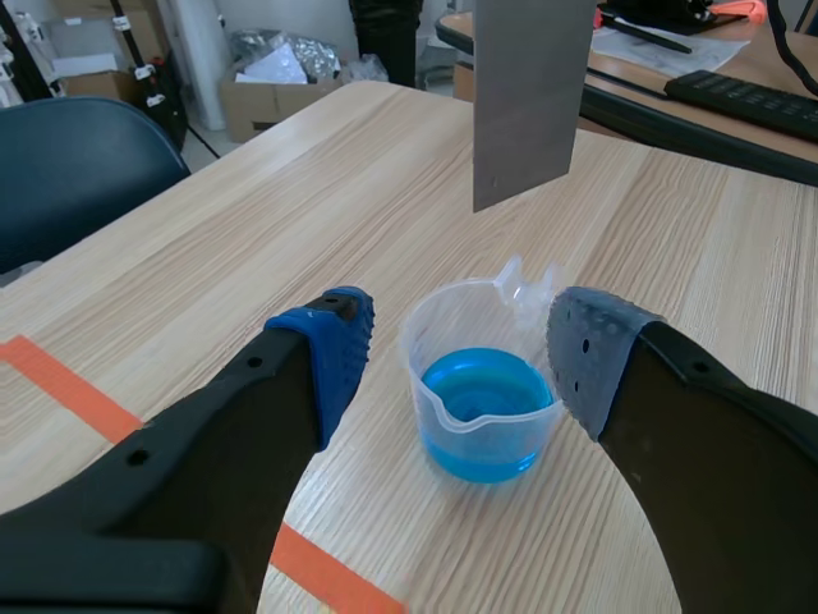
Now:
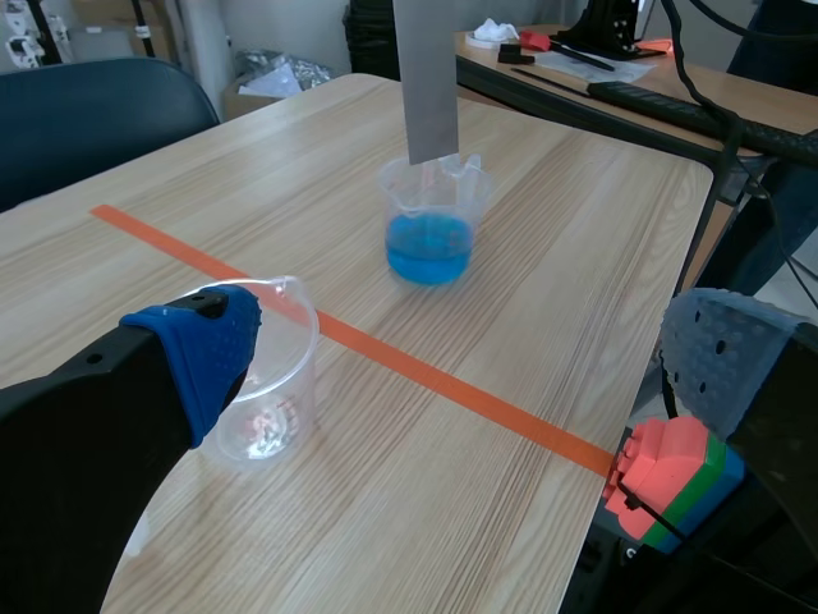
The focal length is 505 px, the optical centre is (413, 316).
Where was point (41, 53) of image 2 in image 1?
[9, 58]
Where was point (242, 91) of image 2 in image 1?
[239, 79]
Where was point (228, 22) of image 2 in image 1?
[219, 0]
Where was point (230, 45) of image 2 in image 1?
[224, 26]
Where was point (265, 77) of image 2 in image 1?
[263, 60]
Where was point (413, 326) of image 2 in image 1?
[469, 577]
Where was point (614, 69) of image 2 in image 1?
[690, 51]
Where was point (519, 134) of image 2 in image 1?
[582, 165]
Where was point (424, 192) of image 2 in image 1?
[473, 329]
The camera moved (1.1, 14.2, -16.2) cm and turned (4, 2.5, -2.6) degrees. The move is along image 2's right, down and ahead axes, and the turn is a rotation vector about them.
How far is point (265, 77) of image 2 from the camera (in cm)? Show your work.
Same point in image 1: (263, 60)
Lens distortion: small
With the camera's turn undone = (263, 60) rotated by (-4, -2.5, 2.6) degrees = (255, 93)
Shift in y = 93 - 77 = 16 px
Pixels from centre = 93 - 316 = -223 px
Depth = (focal length * move down - pixels from centre * move ahead) / shift = (505 * 14.2 - (-223) * (-16.2)) / 16 = (7171 - 3612.6) / 16 = 3558.4 / 16 = 222.4 cm
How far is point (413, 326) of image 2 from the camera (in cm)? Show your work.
Same point in image 1: (469, 577)
Lens distortion: small
With the camera's turn undone = (469, 577) rotated by (-4, -2.5, 2.6) degrees = (435, 624)
Shift in y = 624 - 326 = 298 px
Pixels from centre = 624 - 316 = 308 px
Depth = (focal length * move down - pixels from centre * move ahead) / shift = (505 * 14.2 - 308 * (-16.2)) / 298 = (7171 - (-4989.6)) / 298 = 12160.6 / 298 = 40.8 cm
